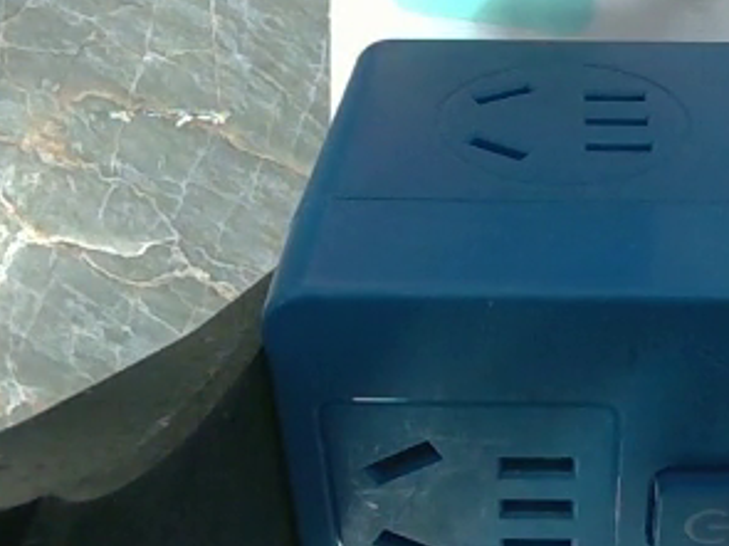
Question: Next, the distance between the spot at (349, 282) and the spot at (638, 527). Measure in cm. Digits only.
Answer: 4.2

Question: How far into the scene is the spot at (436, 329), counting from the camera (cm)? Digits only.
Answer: 10.7

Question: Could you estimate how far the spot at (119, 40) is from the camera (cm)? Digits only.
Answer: 23.7

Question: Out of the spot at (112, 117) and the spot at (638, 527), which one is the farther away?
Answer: spot at (112, 117)

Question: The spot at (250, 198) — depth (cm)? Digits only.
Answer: 24.7

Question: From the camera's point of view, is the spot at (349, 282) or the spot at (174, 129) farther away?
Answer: spot at (174, 129)

